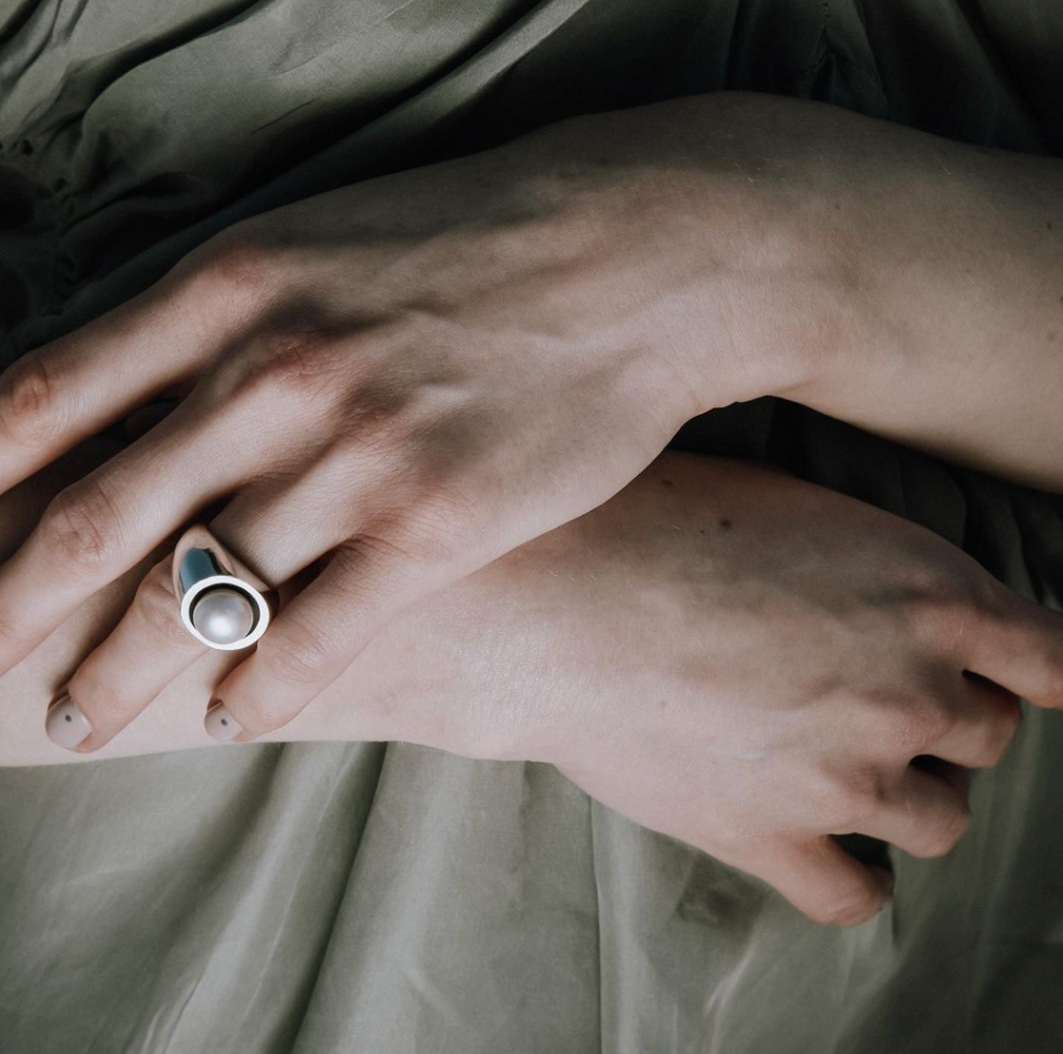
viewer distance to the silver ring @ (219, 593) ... 354 millimetres
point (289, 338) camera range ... 362 millimetres
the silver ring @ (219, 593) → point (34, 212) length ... 132 millimetres
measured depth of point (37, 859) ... 429 millimetres
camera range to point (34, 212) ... 430 millimetres
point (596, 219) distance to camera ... 383 millimetres
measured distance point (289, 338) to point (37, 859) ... 154 millimetres
